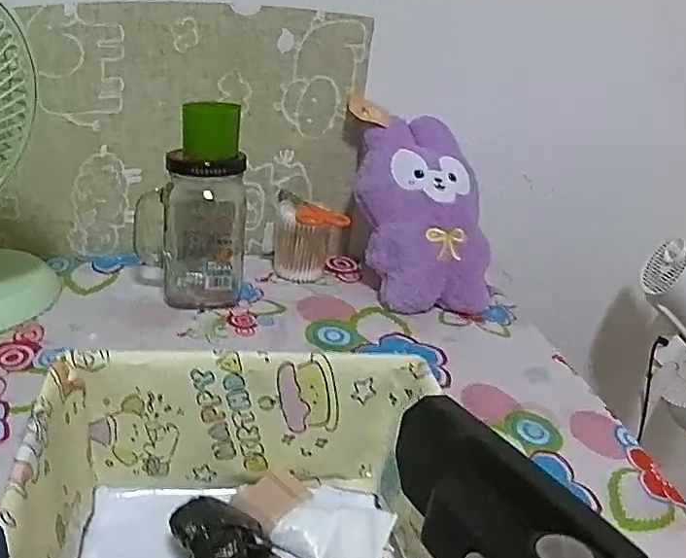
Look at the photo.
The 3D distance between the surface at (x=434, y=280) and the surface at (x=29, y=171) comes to 44.3 centimeters.
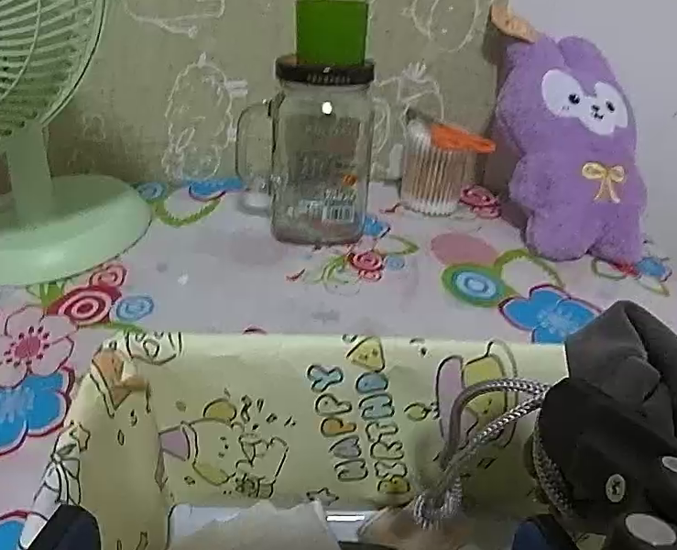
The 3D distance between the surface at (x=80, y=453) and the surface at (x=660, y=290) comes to 46.2 centimeters.
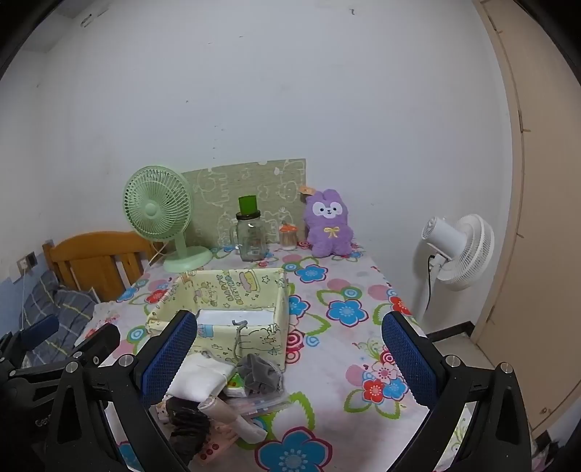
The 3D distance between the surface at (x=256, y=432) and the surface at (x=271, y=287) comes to 25.4 centimeters.
